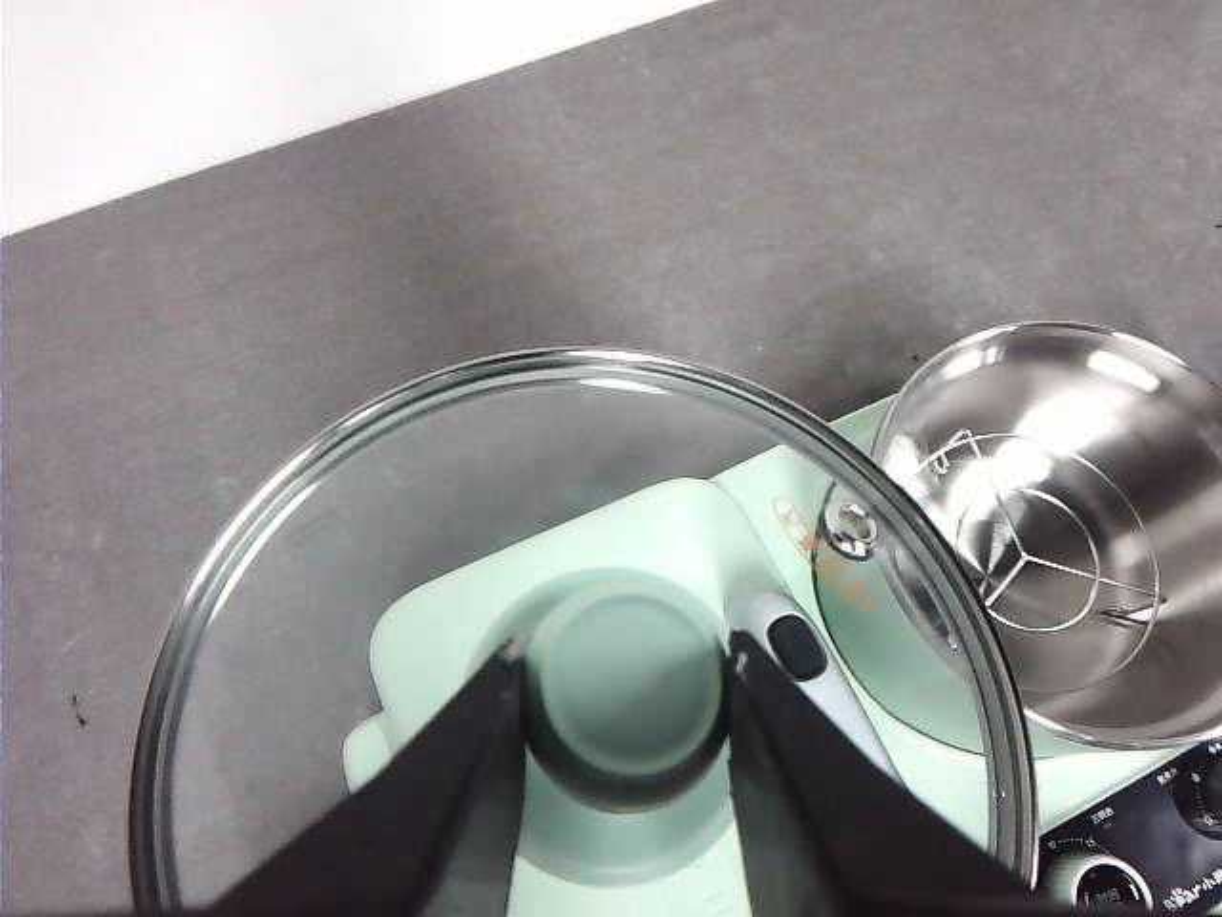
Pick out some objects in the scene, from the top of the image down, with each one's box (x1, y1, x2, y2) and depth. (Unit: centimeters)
stainless steel pot: [873, 323, 1222, 747]; 37.7 cm
black control panel: [1039, 739, 1222, 913]; 34.2 cm

